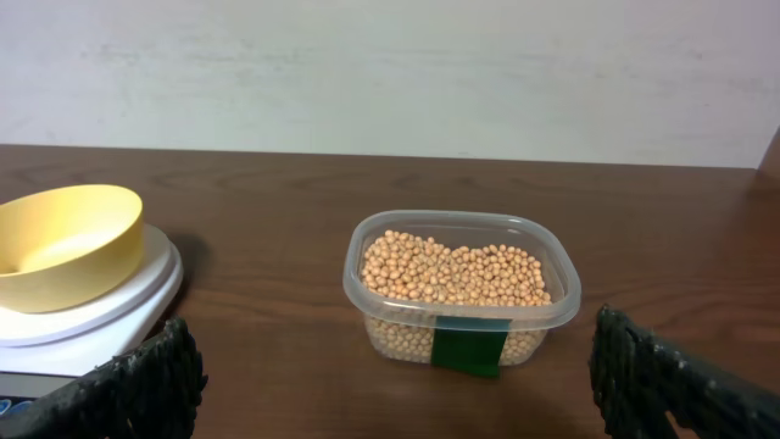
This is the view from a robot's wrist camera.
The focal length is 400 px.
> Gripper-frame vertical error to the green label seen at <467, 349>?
down: 12.4cm
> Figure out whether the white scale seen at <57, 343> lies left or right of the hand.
left
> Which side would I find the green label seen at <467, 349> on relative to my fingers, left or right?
right
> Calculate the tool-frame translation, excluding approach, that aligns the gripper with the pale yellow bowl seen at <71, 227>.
left: 26.9cm, down: 7.5cm
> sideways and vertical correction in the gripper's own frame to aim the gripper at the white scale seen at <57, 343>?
left: 23.2cm, down: 12.4cm
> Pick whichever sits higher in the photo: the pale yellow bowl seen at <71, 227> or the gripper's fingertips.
the pale yellow bowl seen at <71, 227>
